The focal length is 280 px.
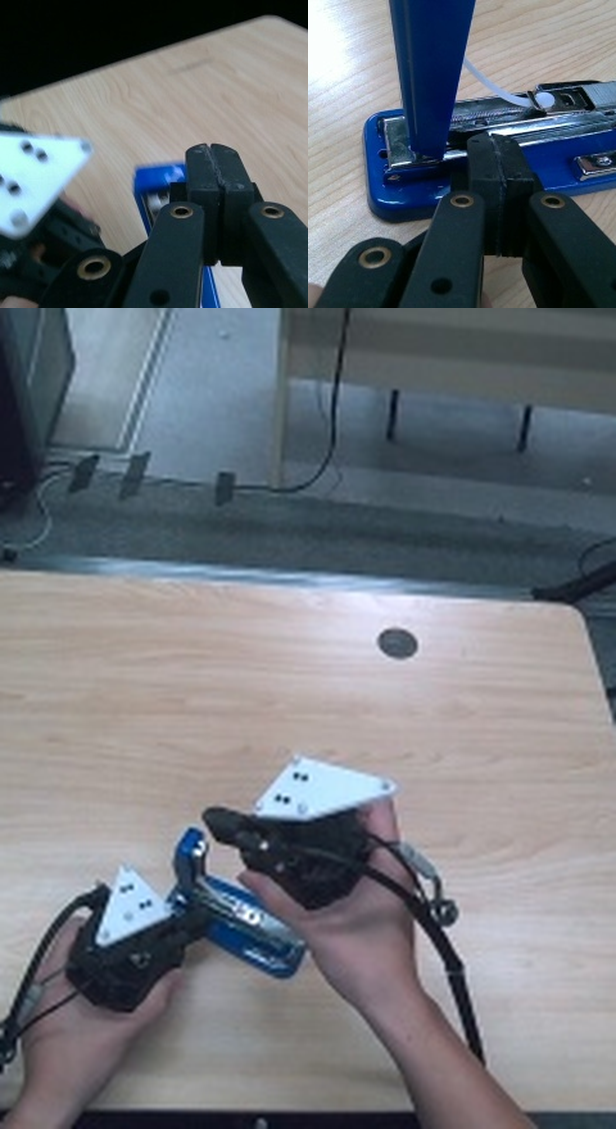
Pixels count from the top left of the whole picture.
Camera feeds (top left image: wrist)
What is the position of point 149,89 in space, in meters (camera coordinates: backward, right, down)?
(-0.396, -0.005, -0.091)

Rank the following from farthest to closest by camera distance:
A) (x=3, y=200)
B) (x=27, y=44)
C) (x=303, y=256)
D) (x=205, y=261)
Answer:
(x=27, y=44)
(x=3, y=200)
(x=205, y=261)
(x=303, y=256)

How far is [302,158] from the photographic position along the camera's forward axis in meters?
0.279

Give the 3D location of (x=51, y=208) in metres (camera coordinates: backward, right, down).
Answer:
(-0.180, -0.062, 0.034)

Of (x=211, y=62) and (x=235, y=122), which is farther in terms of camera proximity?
(x=211, y=62)

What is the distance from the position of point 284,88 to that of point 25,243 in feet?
1.156

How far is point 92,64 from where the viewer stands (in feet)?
2.517

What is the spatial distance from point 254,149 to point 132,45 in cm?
59.9

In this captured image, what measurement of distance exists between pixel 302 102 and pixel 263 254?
33.9cm

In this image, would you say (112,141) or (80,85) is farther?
(80,85)

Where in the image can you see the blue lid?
(162,176)

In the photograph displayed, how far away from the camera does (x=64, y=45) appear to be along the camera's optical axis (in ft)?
2.322

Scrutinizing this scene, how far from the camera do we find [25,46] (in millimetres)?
671

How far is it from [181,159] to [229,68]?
7.70 inches

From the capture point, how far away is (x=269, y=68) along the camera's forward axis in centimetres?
40.3

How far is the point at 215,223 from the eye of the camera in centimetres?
7.8

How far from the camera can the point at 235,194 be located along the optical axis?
0.075 metres

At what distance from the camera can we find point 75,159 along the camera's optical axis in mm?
142
